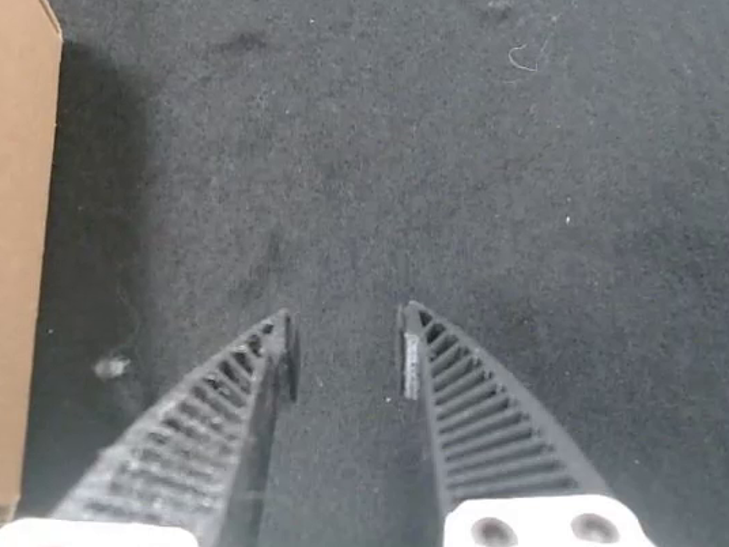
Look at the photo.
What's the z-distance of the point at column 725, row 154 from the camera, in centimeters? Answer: Maybe 19.0 centimeters.
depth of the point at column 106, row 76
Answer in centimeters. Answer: About 19.4 centimeters.
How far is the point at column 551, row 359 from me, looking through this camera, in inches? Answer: That's 6.6 inches.
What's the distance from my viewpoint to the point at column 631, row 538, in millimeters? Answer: Looks like 78 millimeters.
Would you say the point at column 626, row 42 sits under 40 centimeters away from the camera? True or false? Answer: True.
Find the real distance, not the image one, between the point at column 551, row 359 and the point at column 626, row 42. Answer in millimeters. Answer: My estimate is 113 millimeters.
